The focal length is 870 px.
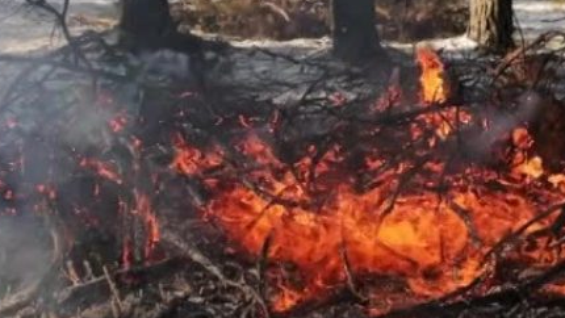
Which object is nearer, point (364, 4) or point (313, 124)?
point (313, 124)

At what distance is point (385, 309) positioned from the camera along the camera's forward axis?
3.50 metres

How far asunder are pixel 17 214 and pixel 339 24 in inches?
215

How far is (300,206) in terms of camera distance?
3.70 m

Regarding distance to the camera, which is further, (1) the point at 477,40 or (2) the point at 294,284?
(1) the point at 477,40

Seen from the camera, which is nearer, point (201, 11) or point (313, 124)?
point (313, 124)

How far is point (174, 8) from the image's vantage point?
11.7m

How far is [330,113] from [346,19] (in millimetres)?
4937

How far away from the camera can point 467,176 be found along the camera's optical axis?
3.87 meters

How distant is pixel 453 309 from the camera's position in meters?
3.46

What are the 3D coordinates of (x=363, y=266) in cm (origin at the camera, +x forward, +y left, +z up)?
(377, -35, -46)

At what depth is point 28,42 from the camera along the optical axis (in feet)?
34.4

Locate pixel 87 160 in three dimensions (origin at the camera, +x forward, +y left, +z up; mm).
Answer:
(4256, 955, -9)

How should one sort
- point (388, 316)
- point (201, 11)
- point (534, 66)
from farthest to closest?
point (201, 11)
point (534, 66)
point (388, 316)

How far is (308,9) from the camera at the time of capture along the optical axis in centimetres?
1125

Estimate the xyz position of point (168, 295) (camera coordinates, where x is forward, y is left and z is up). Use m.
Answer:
(3.67, 0.48, -0.57)

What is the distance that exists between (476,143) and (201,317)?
146 centimetres

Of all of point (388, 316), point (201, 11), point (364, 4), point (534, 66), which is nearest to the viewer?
point (388, 316)

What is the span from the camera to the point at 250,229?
153 inches

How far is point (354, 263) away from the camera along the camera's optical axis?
12.4 feet

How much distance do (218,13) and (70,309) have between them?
7.97 meters

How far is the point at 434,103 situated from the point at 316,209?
797mm

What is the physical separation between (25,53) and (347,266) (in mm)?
6979
